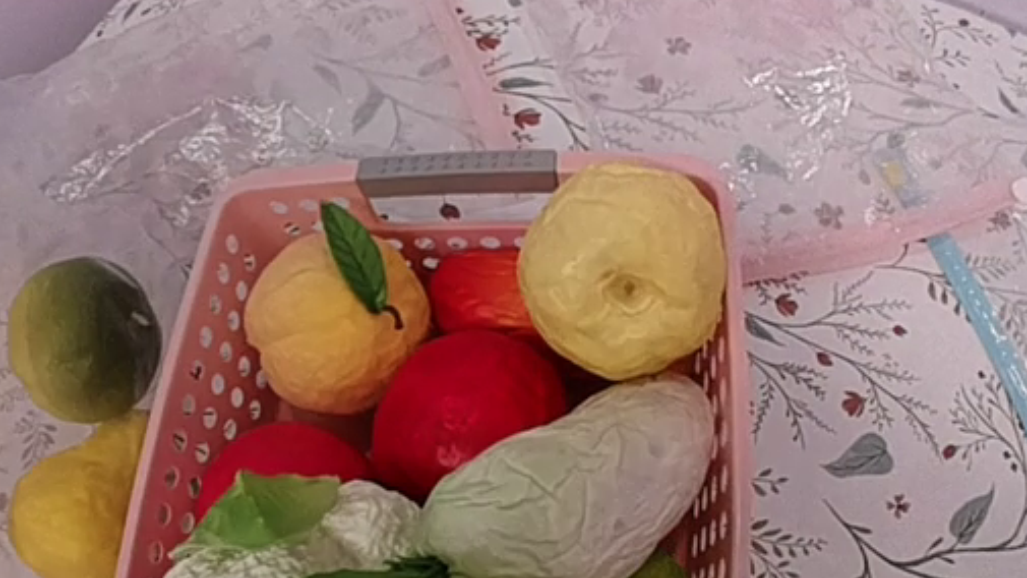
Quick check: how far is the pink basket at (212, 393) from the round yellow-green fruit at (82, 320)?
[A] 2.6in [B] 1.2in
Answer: [A] 2.6in
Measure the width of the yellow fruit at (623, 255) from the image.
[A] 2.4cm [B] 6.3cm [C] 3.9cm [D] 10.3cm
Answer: [B] 6.3cm
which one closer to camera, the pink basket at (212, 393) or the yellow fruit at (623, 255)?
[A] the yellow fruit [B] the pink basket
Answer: [A] the yellow fruit
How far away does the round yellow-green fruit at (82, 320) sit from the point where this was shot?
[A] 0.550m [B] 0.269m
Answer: [B] 0.269m
